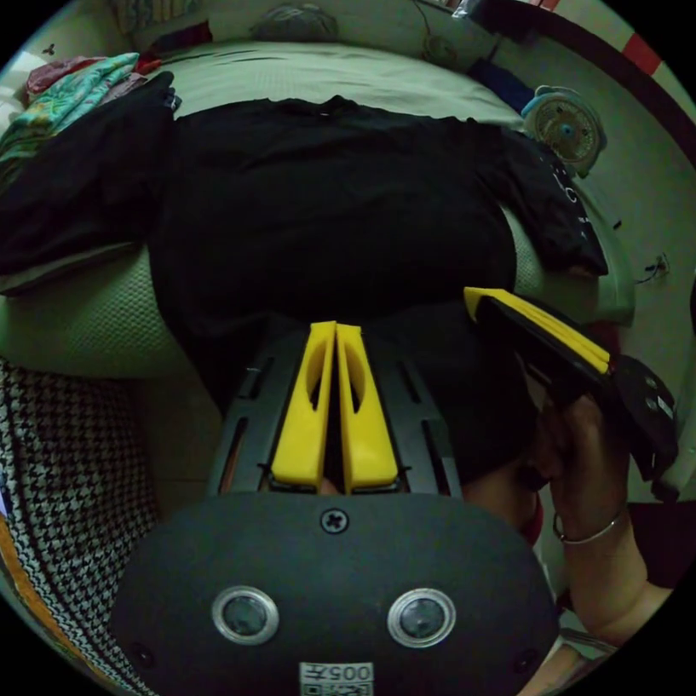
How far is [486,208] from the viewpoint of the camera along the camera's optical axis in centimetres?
36.3

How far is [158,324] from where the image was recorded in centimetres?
26.1

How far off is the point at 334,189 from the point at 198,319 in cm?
27.2

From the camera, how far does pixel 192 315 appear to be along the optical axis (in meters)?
0.264

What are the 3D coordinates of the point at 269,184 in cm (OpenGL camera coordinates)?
(-11.9, 25.1, -30.4)

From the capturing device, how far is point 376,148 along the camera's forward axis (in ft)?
1.177

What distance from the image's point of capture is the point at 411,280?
1.068 ft

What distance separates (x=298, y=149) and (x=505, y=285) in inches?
17.19

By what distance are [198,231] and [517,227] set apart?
0.581 metres

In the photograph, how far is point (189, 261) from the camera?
264 mm

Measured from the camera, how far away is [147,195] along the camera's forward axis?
23.4 centimetres

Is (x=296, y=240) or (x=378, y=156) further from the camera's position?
(x=378, y=156)

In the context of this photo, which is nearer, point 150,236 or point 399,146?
point 150,236

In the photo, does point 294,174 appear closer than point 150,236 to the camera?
No

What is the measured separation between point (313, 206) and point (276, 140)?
0.620 ft

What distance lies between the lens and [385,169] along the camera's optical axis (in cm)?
34.7

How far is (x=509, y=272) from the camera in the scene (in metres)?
0.365

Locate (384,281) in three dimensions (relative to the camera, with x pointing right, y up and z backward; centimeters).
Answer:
(5.0, 9.0, -31.8)

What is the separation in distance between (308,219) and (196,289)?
0.589 ft

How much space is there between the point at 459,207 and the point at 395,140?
20.1 cm

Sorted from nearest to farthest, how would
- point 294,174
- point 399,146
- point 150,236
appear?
point 150,236 → point 294,174 → point 399,146

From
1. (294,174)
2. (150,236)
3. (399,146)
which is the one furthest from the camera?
(399,146)

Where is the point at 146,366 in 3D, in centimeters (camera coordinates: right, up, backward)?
(-30.0, -3.0, -28.1)
